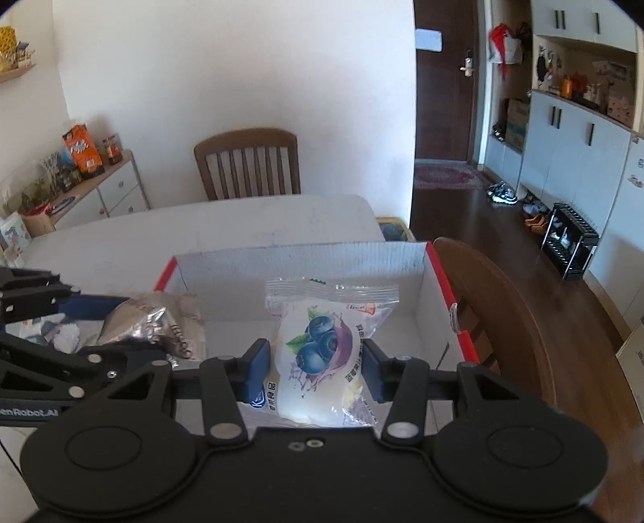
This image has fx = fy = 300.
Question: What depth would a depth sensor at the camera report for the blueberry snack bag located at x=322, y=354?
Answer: Roughly 13.1 centimeters

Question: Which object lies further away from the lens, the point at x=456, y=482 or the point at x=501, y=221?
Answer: The point at x=501, y=221

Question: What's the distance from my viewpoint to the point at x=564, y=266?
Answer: Roughly 137.0 centimeters

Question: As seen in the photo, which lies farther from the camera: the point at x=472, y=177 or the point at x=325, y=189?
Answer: The point at x=472, y=177

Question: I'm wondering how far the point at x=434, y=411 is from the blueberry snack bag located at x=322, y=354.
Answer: Roughly 18.5 centimeters

